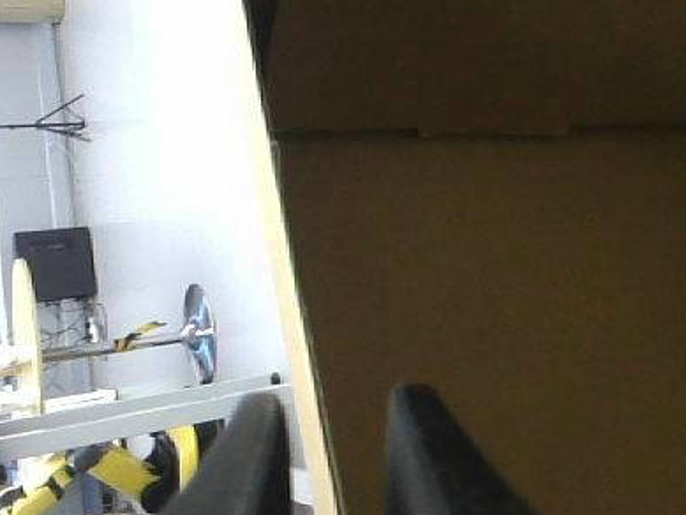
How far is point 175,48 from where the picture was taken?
3528 mm

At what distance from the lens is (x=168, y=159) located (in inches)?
146.03

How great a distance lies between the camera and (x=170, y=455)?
3.315 metres

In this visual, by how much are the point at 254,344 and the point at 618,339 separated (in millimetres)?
2819

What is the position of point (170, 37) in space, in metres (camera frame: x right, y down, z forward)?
(-0.717, -0.914, 3.582)

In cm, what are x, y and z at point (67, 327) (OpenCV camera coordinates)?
(-154.9, 39.2, 491.5)

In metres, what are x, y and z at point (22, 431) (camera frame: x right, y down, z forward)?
(-0.638, 0.345, 1.747)

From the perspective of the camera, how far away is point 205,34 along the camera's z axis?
3.232 metres

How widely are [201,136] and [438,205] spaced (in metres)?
3.178

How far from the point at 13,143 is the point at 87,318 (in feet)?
3.670

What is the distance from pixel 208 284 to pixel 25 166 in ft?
7.331

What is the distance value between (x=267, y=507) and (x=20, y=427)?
5.979 feet

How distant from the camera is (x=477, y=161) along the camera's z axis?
25.5 centimetres

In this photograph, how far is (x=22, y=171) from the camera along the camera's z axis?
5.053m

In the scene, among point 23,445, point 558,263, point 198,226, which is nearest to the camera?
point 558,263

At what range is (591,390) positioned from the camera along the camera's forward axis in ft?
0.787

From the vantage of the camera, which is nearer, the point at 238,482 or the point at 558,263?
the point at 238,482

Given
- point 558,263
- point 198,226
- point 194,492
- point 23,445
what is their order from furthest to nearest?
point 198,226, point 23,445, point 558,263, point 194,492

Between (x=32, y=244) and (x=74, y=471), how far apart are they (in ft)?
6.805

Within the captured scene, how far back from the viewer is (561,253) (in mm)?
252

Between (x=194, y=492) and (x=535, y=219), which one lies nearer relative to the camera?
(x=194, y=492)

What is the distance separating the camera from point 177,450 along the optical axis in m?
3.219

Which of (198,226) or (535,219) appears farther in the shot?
(198,226)
